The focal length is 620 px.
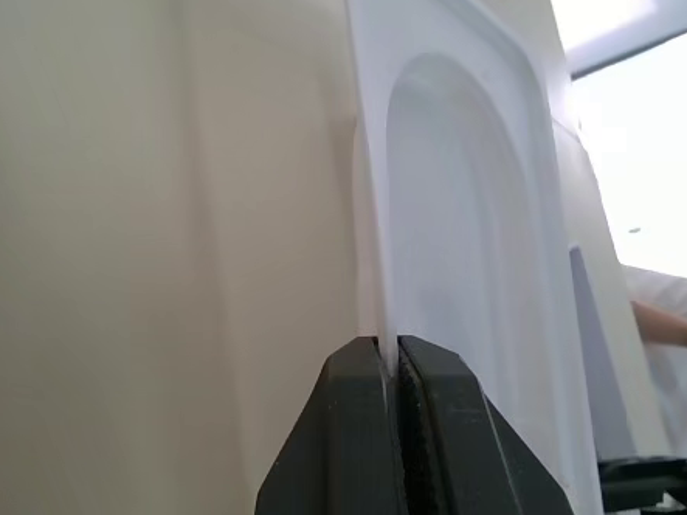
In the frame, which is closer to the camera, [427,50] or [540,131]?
[427,50]

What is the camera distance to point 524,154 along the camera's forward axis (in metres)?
0.207

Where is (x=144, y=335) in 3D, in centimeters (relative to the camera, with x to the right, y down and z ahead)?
(-4.1, 1.6, 12.6)

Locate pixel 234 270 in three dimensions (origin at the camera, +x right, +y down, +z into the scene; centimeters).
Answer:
(-2.7, 0.3, 15.5)

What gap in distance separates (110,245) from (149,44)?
5.7 cm

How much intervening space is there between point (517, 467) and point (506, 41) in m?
0.183

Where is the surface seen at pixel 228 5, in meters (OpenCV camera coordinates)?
(-0.034, -0.075, 0.186)

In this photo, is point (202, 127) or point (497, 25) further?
point (497, 25)

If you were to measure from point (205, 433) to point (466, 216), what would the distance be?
9.6 centimetres

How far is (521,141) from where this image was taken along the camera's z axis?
207mm

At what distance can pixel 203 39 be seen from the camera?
17.2 cm

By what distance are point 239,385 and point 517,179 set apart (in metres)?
0.113

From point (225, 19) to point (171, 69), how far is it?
3.4cm

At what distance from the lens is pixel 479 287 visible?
0.593 feet

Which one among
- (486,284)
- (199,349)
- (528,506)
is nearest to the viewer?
(528,506)

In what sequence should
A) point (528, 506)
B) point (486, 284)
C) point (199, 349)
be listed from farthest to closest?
point (486, 284), point (199, 349), point (528, 506)

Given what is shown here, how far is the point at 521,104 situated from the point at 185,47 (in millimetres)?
115

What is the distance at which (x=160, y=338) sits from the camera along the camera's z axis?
0.424 ft

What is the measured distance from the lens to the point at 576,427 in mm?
212

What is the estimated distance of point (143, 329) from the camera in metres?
0.126

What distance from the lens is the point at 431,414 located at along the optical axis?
0.070 metres

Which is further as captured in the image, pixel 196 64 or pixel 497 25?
pixel 497 25

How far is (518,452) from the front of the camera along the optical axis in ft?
0.226
